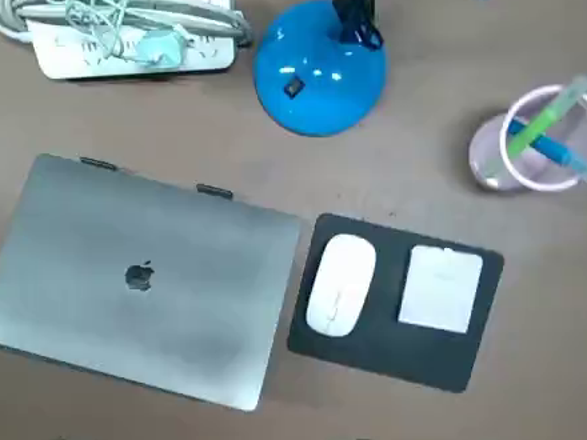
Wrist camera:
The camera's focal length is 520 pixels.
For someone standing behind the camera and facing the same way, is the white power strip to their right or left of the white mouse?
=> left
Which side of the white power strip, left or right from the camera's view, can a gripper come in from sideways with no risk of bumping the white mouse?
=> left
Turn the image upside down: which of the white power strip or the laptop would now appear higher?
=> the laptop
Which way should the camera pan to push the laptop out of the frame as quickly as possible: left or right?
=> right
